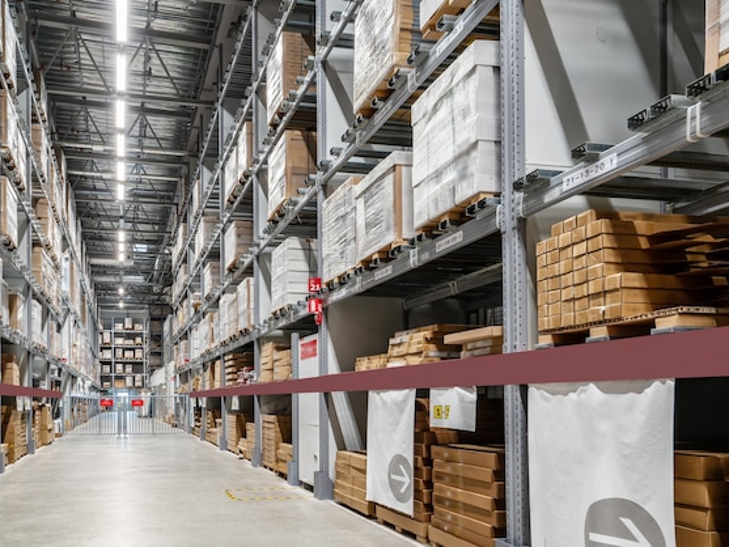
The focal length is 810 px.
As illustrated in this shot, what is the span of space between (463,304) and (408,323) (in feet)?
2.13

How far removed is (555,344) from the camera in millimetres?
4192

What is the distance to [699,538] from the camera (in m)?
3.29

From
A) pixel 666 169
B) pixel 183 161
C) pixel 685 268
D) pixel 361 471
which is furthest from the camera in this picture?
pixel 183 161

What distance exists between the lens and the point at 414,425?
611 cm

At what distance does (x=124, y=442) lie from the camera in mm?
19835

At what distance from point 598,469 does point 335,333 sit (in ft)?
17.3

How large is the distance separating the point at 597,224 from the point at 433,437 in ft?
9.22

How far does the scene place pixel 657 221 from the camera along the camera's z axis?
4026 millimetres

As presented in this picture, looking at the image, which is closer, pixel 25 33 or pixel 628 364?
pixel 628 364

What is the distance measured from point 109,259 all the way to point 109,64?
861 inches

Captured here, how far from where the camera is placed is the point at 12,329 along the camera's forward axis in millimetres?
12267

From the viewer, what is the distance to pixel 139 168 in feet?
89.0

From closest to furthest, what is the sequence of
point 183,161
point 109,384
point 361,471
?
point 361,471
point 183,161
point 109,384

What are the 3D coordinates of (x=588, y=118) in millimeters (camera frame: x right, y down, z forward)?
(1304, -904, 4701)

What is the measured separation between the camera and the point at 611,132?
4.80 meters

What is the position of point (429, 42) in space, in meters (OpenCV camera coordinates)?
(0.49, -1.72, 6.01)

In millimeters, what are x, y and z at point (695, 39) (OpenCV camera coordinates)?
(2074, -1463, 5055)

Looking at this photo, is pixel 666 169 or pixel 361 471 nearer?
pixel 666 169

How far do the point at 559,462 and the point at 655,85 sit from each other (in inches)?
98.0

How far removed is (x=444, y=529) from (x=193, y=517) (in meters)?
2.87

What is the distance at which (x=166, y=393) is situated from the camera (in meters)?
32.3

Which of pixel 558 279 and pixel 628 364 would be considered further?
pixel 558 279
